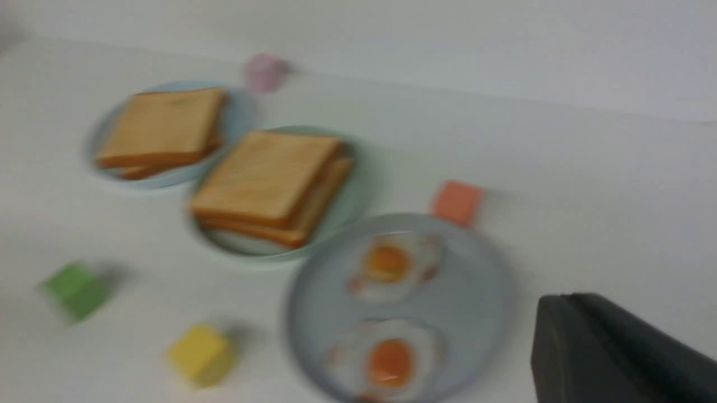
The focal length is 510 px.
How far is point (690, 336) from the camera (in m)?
0.397
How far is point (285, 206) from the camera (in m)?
0.459
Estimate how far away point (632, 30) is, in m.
0.508
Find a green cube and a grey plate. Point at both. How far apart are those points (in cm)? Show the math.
Green cube: pixel (75, 289), depth ≈ 44.0 cm
Grey plate: pixel (459, 303), depth ≈ 43.2 cm
Offset across the image ≈ 32.9 cm
Depth offset = 44.0 - 43.2 = 0.8 cm
Straight-line distance = √(offset across the image² + depth offset²) = √(32.9² + 0.8²) = 32.9 cm
